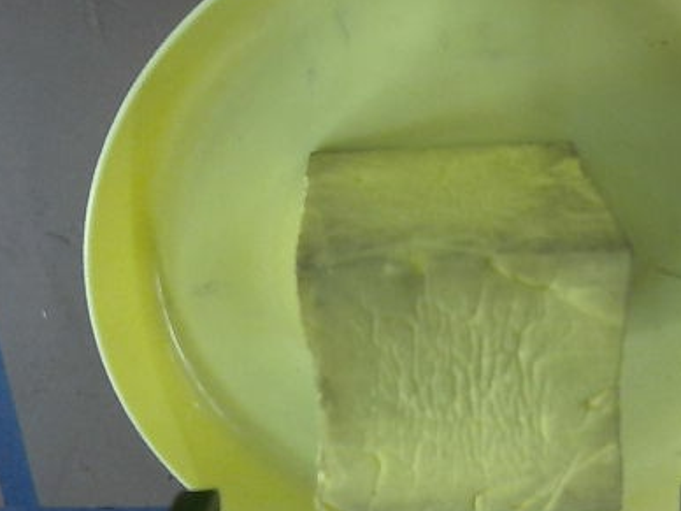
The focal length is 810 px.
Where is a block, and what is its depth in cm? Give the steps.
Position in the image: (460, 332)
Endpoints: (306, 338), (623, 326)
Span in pixels = sqrt((623 - 306)^2 + (338 - 326)^2) = 317 px
Actual span ≈ 5.7 cm
Depth = focal length * actual span / span in pixels = 810 * 5.7 / 317 = 14.6 cm
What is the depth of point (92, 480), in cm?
23.9
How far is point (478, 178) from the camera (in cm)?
17.5
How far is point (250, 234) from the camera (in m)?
0.203
